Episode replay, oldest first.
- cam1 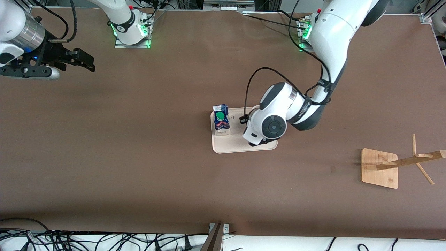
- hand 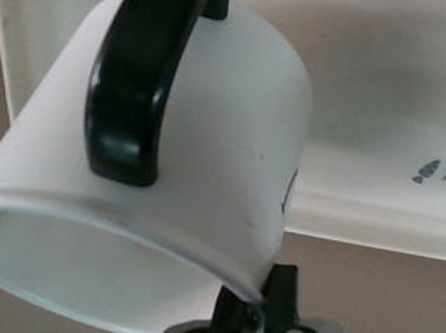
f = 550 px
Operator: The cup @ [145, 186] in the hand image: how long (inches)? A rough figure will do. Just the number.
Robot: 5
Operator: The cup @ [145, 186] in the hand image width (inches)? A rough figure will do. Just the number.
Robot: 3
